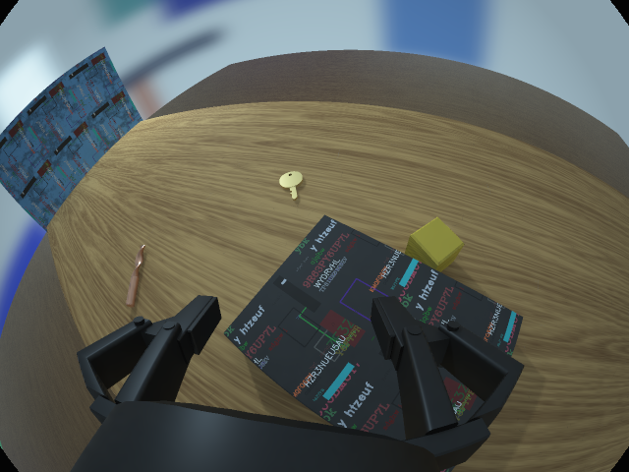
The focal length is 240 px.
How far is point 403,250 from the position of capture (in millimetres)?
189

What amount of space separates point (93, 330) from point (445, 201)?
435mm

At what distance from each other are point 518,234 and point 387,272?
158 mm

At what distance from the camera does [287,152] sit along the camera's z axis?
0.971 feet

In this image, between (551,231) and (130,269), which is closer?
(551,231)

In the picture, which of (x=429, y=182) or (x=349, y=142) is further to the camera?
(x=349, y=142)

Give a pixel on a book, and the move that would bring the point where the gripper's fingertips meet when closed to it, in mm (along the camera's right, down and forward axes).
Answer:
(337, 336), offset (23, 29, 36)

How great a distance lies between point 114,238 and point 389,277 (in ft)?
1.237

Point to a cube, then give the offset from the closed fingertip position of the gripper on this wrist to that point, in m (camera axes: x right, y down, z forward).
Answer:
(434, 245), offset (0.094, -0.025, 0.055)

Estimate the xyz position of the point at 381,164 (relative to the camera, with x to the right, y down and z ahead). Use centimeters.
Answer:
(7.7, -8.2, 25.4)

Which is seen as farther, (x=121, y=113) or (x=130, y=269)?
(x=121, y=113)

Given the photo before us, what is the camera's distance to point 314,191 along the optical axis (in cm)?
24.5

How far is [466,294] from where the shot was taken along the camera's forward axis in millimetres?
131

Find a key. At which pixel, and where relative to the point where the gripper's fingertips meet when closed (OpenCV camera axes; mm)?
(291,182), offset (-16, -91, 157)

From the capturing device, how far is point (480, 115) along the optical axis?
158.0 cm

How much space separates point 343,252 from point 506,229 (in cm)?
17.1

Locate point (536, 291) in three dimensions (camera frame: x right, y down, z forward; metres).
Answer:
(0.196, 0.049, 0.139)

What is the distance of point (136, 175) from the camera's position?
0.368 m

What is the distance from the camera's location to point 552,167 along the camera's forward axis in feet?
0.701

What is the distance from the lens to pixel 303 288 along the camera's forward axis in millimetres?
155
